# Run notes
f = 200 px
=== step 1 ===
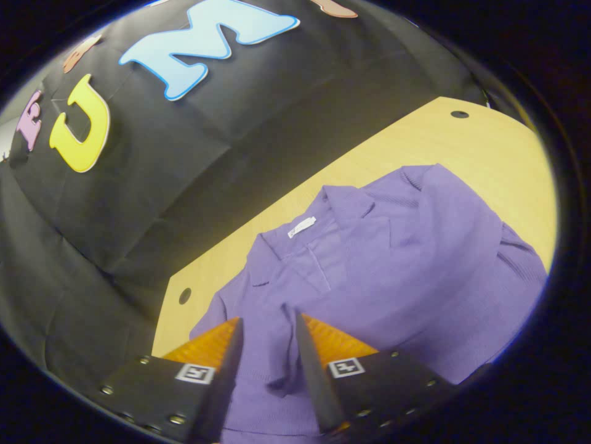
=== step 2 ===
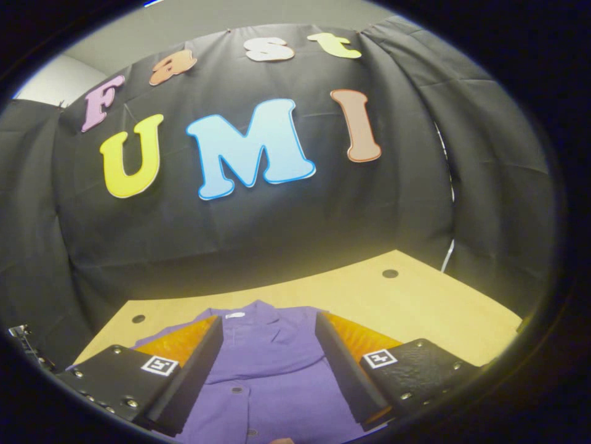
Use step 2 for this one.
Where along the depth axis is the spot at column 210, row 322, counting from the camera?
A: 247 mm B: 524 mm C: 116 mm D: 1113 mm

C

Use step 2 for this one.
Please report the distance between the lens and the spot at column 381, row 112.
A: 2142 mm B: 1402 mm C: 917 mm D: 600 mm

D

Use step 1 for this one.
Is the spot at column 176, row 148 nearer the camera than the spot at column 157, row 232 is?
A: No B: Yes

B

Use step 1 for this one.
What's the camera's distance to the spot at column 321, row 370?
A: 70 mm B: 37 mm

A

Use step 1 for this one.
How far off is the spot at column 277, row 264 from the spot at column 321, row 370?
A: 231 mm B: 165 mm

A

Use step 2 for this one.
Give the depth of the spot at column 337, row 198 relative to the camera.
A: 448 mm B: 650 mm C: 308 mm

B

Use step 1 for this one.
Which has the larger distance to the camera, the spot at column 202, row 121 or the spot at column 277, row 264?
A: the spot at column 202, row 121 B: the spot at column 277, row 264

A

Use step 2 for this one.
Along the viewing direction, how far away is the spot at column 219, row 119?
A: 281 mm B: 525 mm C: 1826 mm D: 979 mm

B

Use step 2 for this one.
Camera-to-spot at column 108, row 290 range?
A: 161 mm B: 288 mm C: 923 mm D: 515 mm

D

